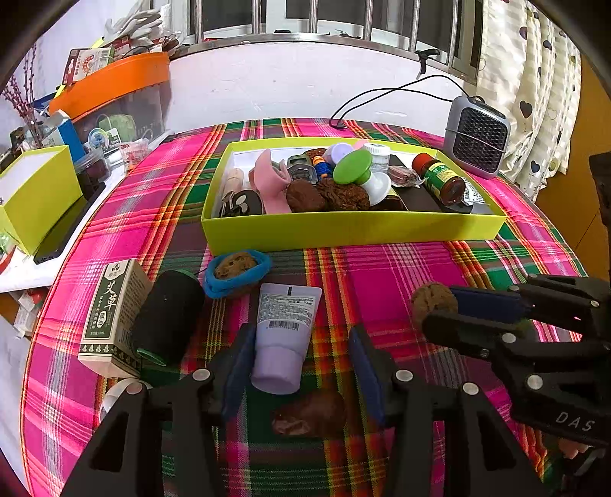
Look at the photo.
distance camera the lavender tube at pixel 285,337 Answer: 10.7 cm
Work out how far the spot at 487,232 is from the camera's viewpoint. Answer: 18.2 cm
Estimate the real-world distance between the lavender tube at pixel 285,337 and the spot at 348,361. Answer: 4.0 cm
Which lies at the greater depth: the spot at 379,437 or the spot at 348,361? Answer: the spot at 348,361
Checking: how far is the spot at 395,194 from my camera right now? Answer: 16.5 cm
In the actual world, the spot at 487,232 is how far from the spot at 395,194? Answer: 11.9 cm
Is the spot at 189,351 nearer to the camera than the spot at 440,127, or the other way round? Answer: the spot at 189,351
So how far away from us is the spot at 396,344 in this picture? Answer: 12.5 cm
